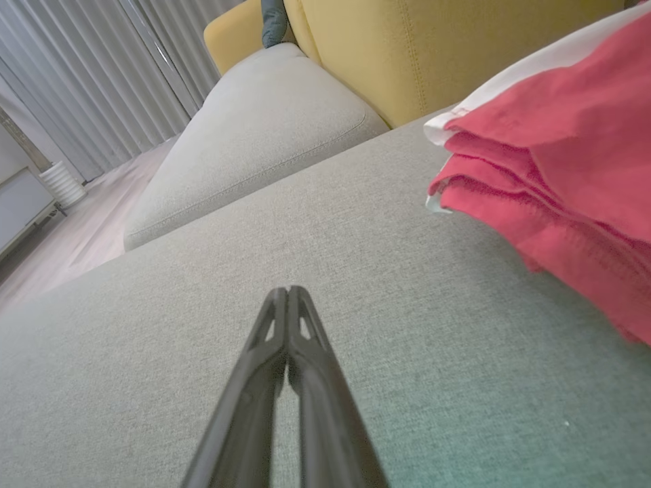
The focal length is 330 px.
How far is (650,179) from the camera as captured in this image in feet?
0.387

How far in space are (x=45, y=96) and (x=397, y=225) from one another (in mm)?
4279

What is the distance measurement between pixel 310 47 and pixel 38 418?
1689mm

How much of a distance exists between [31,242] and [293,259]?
10.723 ft

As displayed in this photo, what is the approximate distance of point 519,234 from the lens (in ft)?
0.437

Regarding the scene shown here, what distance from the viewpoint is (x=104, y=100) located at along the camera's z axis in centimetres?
322.8

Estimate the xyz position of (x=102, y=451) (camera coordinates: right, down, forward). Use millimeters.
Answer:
(-131, 122, 171)

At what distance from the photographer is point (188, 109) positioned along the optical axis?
135.67 inches

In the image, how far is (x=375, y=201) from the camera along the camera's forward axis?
0.870ft

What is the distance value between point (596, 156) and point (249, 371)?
141 millimetres

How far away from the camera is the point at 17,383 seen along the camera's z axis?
25.6cm

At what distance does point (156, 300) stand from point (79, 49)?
155.37 inches

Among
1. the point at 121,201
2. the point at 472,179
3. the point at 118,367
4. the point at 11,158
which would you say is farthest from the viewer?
the point at 11,158

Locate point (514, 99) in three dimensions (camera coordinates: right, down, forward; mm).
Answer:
(83, -64, 161)

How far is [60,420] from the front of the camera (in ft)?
0.662

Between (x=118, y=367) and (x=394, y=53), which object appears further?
(x=394, y=53)

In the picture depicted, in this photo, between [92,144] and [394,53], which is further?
[92,144]

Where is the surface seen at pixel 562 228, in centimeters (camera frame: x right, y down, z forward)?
(8.3, -0.5, 12.8)

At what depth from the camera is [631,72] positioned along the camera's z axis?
15.5 cm

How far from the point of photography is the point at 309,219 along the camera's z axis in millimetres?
279

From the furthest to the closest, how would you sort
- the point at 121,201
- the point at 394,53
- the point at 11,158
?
the point at 11,158 > the point at 121,201 > the point at 394,53

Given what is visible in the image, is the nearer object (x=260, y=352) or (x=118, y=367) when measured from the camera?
(x=260, y=352)

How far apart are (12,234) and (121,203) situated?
2.831 ft
